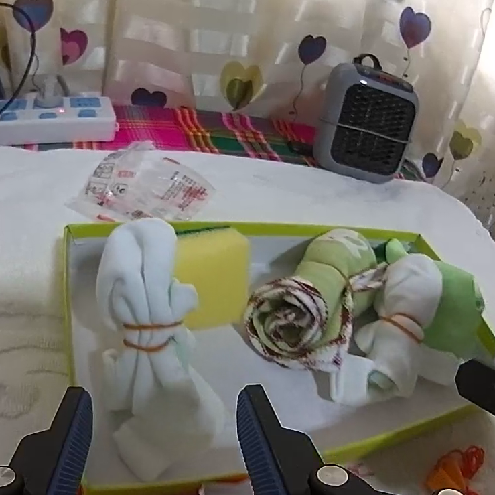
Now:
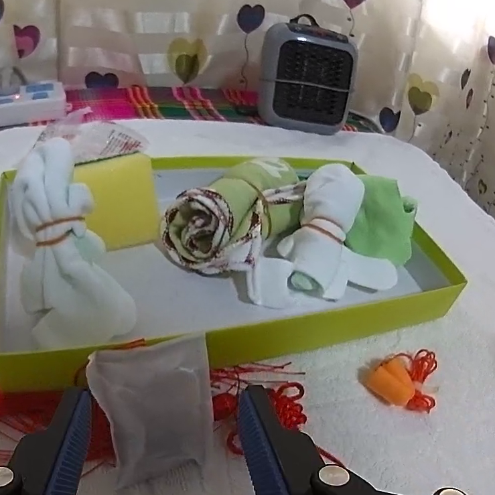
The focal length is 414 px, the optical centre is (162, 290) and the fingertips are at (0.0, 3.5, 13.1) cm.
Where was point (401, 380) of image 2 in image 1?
[453, 477]
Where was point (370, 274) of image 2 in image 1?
[436, 369]
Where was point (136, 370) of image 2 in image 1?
out of view
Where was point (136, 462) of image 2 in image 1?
out of view
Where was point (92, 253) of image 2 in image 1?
[186, 354]
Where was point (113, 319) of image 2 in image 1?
[206, 429]
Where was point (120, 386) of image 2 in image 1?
out of view
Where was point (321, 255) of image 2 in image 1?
[399, 353]
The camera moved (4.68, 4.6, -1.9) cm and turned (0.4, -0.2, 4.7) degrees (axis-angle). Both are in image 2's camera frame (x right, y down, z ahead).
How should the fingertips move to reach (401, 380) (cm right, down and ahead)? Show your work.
In image 1: (453, 477)
Lens distortion: too large to triangulate
Depth ≈ 18.7 cm
Right of the camera ≈ 12.5 cm
Down from the camera ≈ 4.7 cm
From the fingertips = (right, down, depth) − fingertips = (12.5, 4.7, 18.7) − (0.0, 3.5, 13.1) = (12.5, 1.2, 5.6) cm
Would the fingertips close on that exact spot? no
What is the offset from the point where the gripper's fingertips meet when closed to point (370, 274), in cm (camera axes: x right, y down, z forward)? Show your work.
In image 1: (436, 369)
Lens distortion: too large to triangulate
Depth ≈ 23.4 cm
Right of the camera ≈ 13.0 cm
Down from the camera ≈ -1.0 cm
From the fingertips = (right, down, depth) − fingertips = (13.0, -1.0, 23.4) − (0.0, 3.5, 13.1) = (13.0, -4.5, 10.3) cm
Would the fingertips close on that exact spot? no
